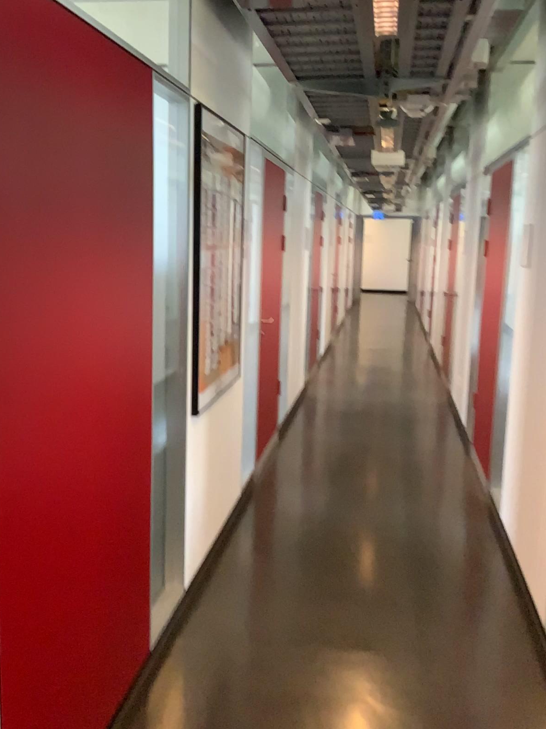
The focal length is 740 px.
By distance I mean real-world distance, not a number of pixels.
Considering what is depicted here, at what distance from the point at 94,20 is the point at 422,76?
1.70m

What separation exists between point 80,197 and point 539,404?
2066mm

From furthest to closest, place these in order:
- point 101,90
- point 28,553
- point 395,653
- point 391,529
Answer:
point 391,529
point 395,653
point 101,90
point 28,553

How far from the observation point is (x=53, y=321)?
1.80 metres

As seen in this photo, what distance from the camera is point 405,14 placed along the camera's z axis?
2.11 metres

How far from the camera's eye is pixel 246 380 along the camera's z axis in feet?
15.0

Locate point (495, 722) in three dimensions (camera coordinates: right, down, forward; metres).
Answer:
(0.75, 1.21, 2.55)

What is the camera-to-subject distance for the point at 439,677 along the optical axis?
2780mm

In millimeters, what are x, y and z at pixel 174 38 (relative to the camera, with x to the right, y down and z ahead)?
(-373, -1229, 2724)

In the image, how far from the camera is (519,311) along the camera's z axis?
3720 mm

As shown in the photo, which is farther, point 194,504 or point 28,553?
point 194,504

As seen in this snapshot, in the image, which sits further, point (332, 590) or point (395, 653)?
point (332, 590)

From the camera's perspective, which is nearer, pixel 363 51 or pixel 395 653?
pixel 363 51

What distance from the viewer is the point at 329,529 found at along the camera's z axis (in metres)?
4.11

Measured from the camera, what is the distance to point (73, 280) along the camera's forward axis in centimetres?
191

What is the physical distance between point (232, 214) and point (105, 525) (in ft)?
6.50

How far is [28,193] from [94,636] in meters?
1.36

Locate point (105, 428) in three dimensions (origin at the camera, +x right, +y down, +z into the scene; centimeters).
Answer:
(-51, 20, 224)

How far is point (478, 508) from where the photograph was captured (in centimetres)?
442

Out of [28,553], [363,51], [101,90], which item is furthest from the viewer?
[363,51]

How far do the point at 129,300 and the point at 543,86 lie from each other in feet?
6.71

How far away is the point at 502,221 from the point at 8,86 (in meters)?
3.38

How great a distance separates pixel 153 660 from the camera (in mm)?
2774
